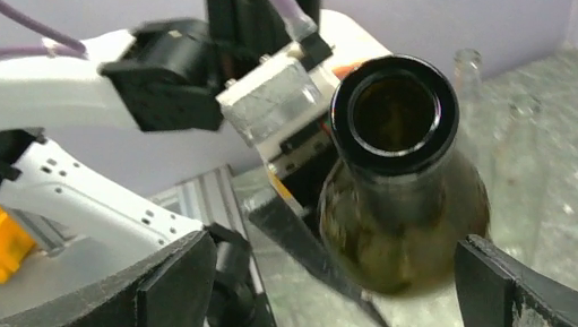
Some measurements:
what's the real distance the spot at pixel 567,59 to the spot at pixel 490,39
6.3 in

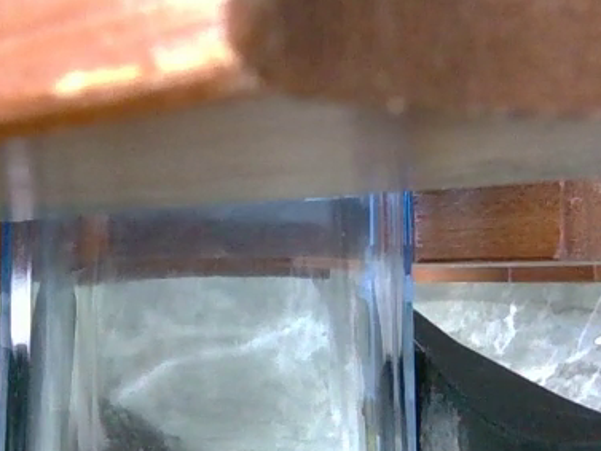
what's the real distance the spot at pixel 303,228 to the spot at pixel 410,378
1.1 in

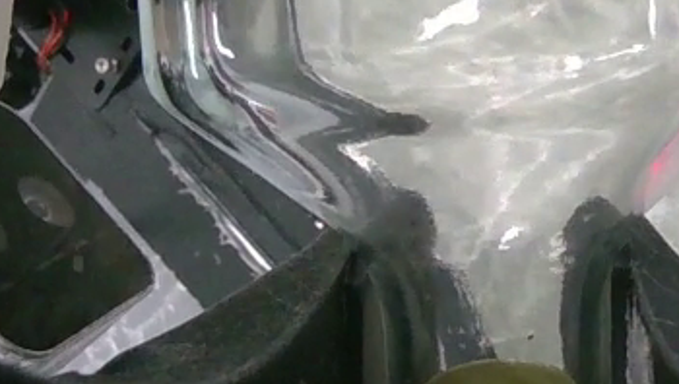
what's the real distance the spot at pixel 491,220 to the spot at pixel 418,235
0.4 in

